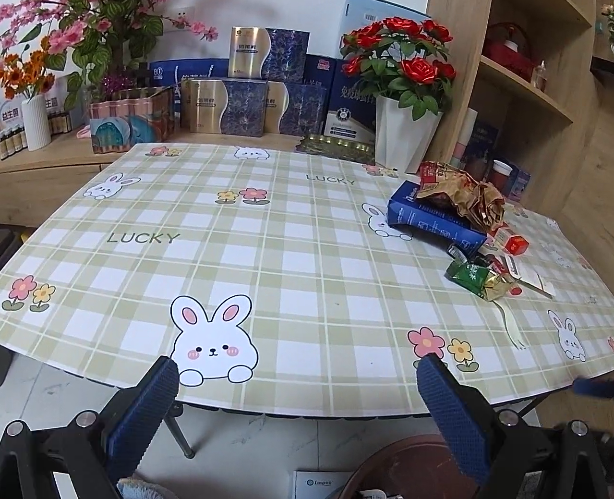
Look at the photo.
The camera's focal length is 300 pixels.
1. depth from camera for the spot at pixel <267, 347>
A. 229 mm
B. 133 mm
A
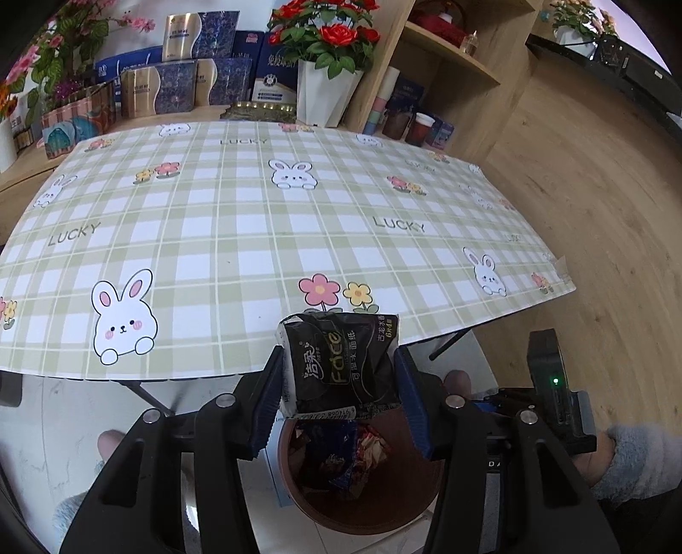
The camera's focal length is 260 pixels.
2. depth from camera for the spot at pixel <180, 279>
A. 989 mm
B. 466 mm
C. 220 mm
C
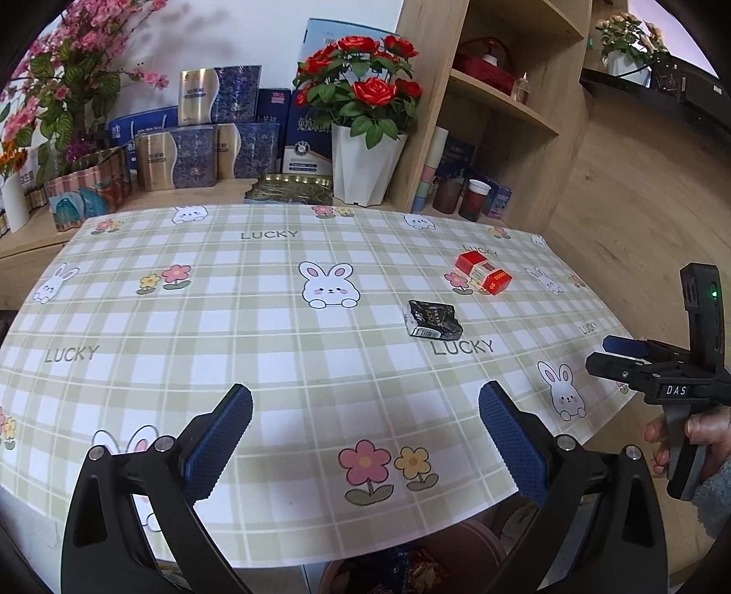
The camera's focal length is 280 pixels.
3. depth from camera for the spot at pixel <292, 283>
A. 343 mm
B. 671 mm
A
